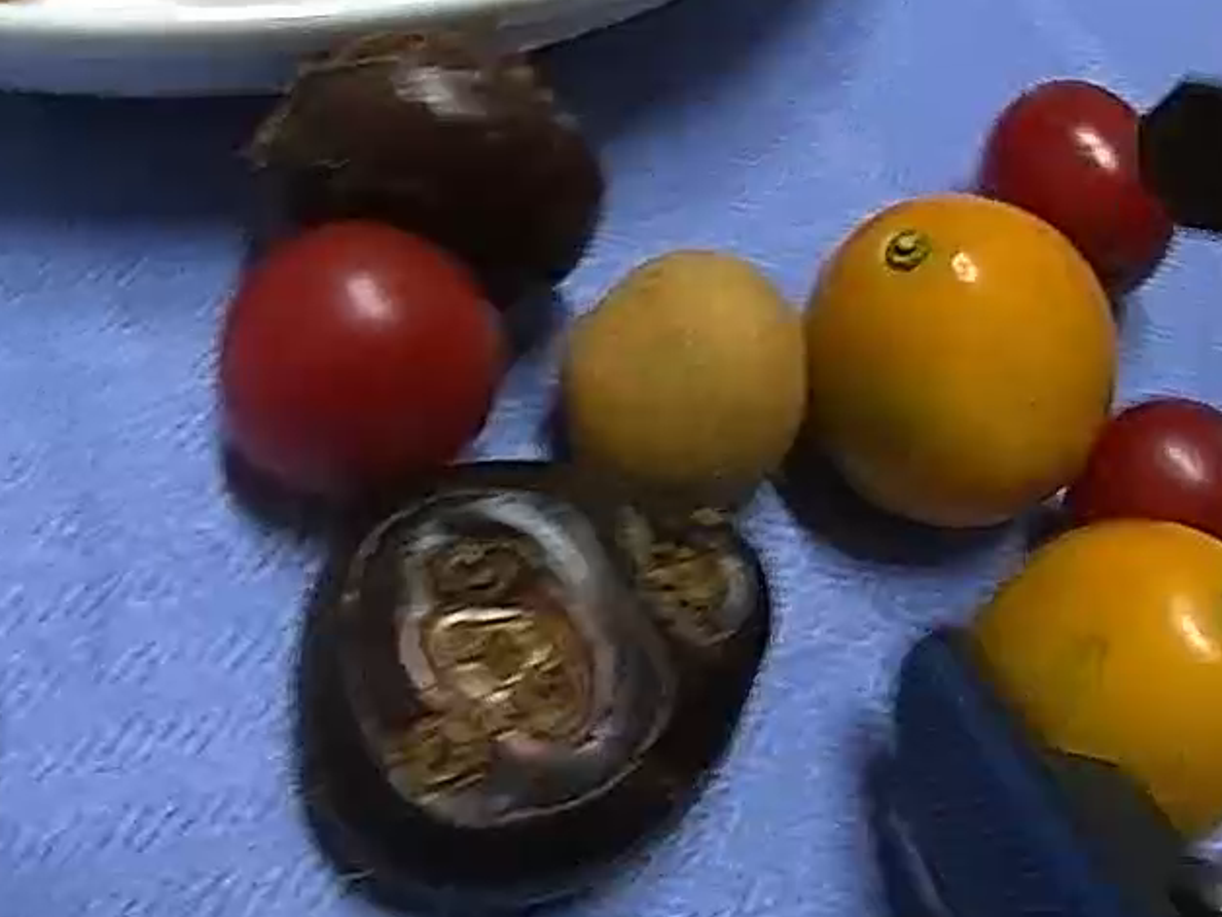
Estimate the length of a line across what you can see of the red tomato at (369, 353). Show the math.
Physical span ≈ 3.1 cm
Edges: (216, 402), (498, 312)
Span in pixels = √((498 - 216)² + (402 - 312)²) = 296 px
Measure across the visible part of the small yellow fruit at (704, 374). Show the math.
Physical span ≈ 2.7 cm
Edges: (563, 344), (806, 396)
Span in pixels = √((806 - 563)² + (396 - 344)²) = 249 px
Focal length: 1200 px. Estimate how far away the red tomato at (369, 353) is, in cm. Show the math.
Distance = focal length × physical span / span in pixels = 1200 × 3.1 / 296 = 12.6 cm
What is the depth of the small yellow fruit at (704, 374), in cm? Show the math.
Distance = focal length × physical span / span in pixels = 1200 × 2.7 / 249 = 13.0 cm
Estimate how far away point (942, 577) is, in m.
0.133
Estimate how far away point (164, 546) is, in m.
0.130
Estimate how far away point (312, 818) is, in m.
0.112
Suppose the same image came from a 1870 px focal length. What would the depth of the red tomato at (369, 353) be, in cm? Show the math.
Distance = focal length × physical span / span in pixels = 1870 × 3.1 / 296 = 19.6 cm
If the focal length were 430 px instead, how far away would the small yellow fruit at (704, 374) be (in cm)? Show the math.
Distance = focal length × physical span / span in pixels = 430 × 2.7 / 249 = 4.7 cm
